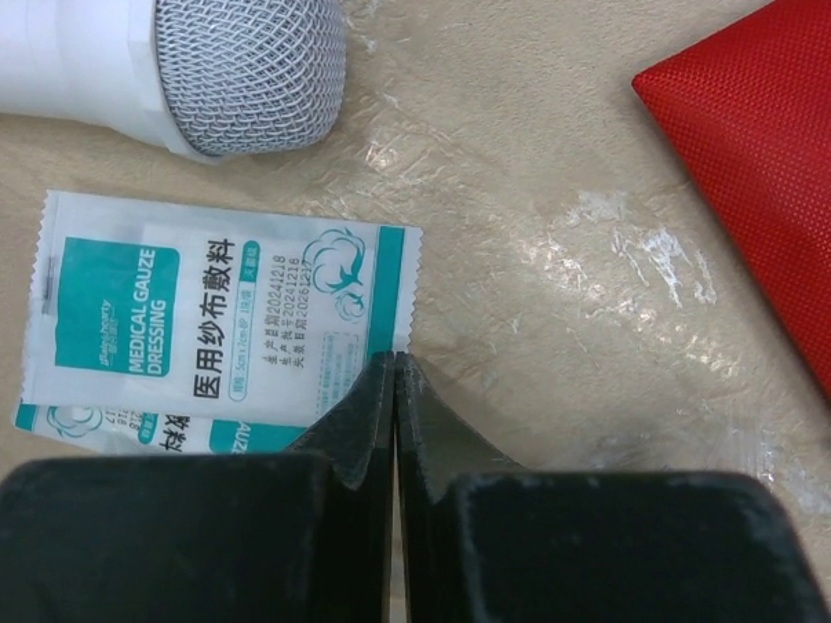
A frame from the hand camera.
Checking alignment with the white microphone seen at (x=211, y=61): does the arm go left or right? left
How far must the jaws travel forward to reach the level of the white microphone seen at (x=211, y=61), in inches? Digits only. 0.9
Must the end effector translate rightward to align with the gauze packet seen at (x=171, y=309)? no
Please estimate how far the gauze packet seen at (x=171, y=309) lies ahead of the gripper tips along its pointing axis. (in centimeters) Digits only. 1.0
